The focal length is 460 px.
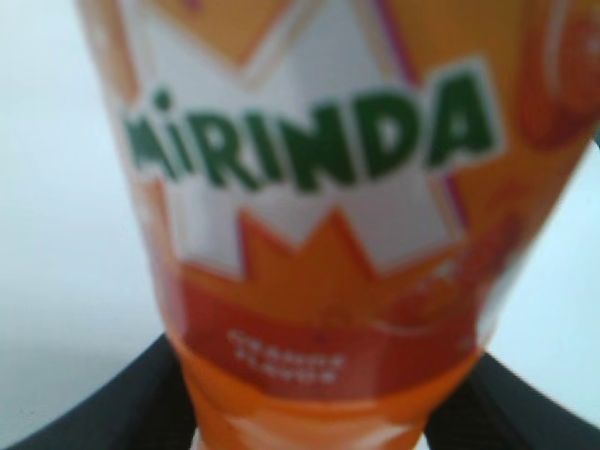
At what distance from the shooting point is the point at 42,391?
0.156m

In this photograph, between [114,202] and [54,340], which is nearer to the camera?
[54,340]

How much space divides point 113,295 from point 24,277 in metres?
0.039

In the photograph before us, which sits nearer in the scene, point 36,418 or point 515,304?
point 36,418

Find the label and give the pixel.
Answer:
(309, 151)

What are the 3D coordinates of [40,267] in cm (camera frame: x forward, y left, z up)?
(19.4, 10.8, -2.4)

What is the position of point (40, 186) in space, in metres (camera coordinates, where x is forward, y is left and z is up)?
(0.230, 0.128, 0.012)

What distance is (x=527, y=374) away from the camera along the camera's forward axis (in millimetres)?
167

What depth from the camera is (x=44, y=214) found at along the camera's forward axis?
8.53 inches

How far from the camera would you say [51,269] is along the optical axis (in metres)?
0.194

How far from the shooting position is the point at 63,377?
160 mm

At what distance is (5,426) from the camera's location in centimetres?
14.8

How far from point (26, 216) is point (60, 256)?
0.111ft

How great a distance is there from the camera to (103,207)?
222 mm

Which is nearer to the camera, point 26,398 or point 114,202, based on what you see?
point 26,398

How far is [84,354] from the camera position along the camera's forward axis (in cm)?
16.7

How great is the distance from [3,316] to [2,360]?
2.0 centimetres
